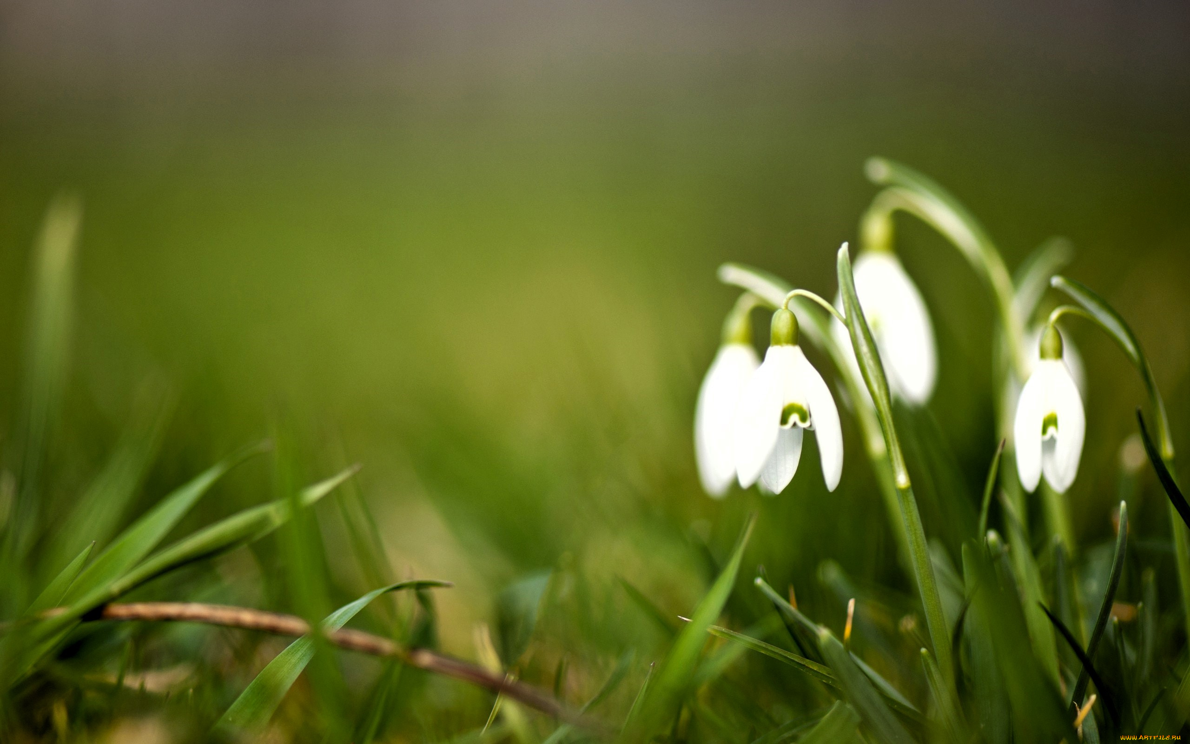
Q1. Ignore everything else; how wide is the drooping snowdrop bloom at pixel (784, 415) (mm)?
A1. Somewhere near 15mm.

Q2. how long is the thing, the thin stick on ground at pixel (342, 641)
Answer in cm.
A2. around 9.0cm

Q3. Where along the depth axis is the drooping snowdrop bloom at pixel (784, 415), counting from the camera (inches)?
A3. Maybe 6.1in.

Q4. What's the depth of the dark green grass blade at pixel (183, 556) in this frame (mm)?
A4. It's 158mm away.

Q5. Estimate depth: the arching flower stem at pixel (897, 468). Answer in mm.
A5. It's roughly 142mm from the lens.

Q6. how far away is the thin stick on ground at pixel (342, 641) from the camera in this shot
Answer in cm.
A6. Around 16.0cm.

